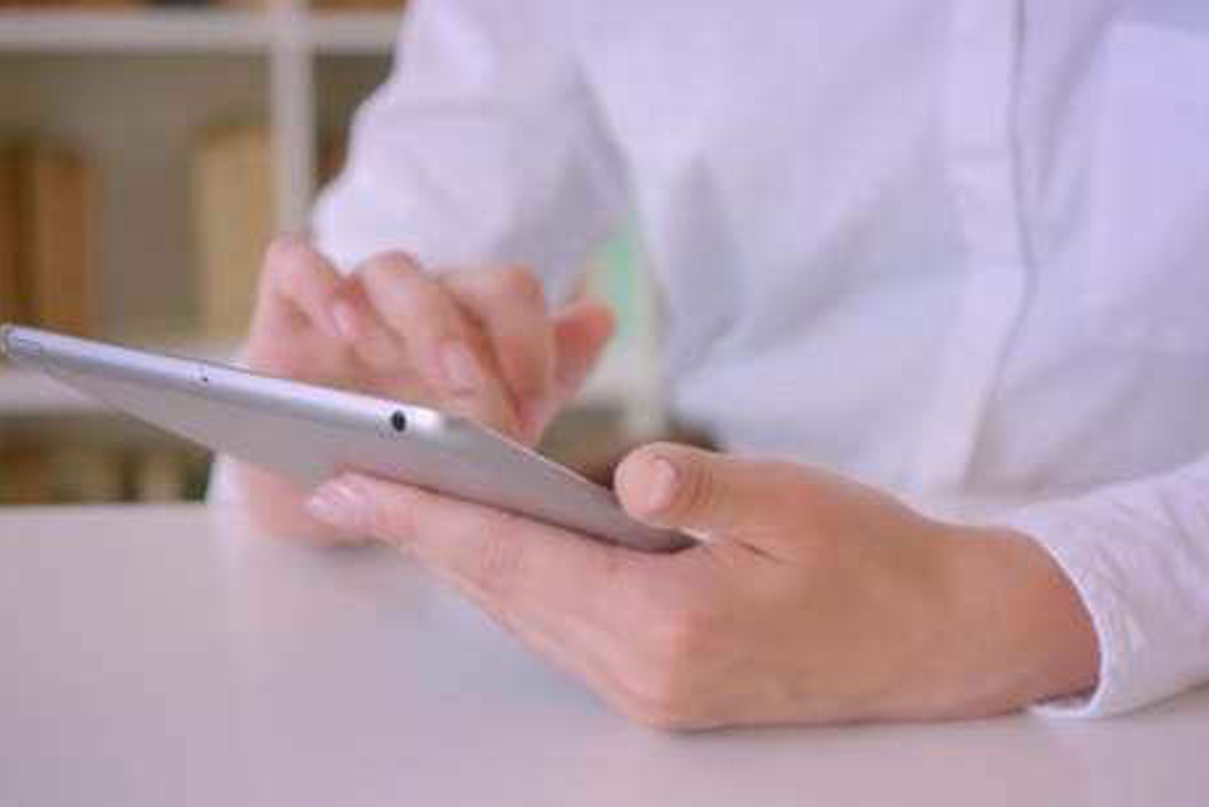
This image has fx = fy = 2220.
(1) At what distance from the camera does the tablet @ column 332, row 435 appear? Use a full sentence.
Solution: The tablet @ column 332, row 435 appears at a camera distance of 56.4 cm.
